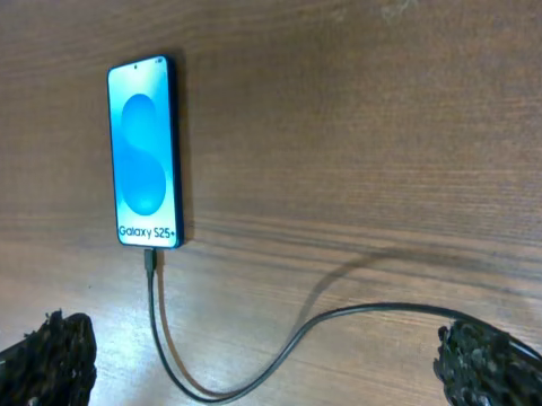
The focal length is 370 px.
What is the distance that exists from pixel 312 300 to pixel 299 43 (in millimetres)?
178

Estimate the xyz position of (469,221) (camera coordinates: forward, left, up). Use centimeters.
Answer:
(20.9, -11.4, -1.1)

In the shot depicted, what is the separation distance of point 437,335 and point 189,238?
196mm

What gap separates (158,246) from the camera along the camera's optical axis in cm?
31.2

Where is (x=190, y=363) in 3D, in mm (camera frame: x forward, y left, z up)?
(316, 70, -139)

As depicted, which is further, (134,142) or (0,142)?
(0,142)

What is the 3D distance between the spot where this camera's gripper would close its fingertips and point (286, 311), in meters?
0.180

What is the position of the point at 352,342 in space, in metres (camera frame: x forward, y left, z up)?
(0.247, -0.055, -0.094)

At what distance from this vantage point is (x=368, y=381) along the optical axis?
244 millimetres

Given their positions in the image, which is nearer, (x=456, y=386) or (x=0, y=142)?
(x=456, y=386)

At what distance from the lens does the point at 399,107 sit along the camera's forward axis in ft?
0.729

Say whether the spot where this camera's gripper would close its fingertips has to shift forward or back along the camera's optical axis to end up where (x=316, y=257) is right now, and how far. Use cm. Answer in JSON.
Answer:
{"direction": "forward", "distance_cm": 15.9}

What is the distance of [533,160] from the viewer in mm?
193

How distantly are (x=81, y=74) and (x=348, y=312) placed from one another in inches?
12.85

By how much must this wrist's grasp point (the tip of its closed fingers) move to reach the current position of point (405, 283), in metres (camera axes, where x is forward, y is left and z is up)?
(0.133, -0.084, -0.016)

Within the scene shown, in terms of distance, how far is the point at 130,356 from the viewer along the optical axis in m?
0.351

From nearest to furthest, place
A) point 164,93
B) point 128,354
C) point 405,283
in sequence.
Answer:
point 405,283 → point 164,93 → point 128,354

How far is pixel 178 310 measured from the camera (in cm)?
31.8

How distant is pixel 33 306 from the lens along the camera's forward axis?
42.1 centimetres

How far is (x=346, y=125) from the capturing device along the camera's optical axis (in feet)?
0.781

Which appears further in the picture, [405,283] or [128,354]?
[128,354]

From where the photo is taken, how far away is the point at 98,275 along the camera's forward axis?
36.3 centimetres

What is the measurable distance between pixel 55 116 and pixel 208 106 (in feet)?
0.641

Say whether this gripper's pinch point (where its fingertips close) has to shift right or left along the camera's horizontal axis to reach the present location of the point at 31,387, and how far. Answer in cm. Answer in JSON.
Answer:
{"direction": "left", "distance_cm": 4.8}

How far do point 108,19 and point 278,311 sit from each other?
0.975ft

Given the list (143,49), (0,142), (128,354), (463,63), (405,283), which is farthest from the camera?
(0,142)
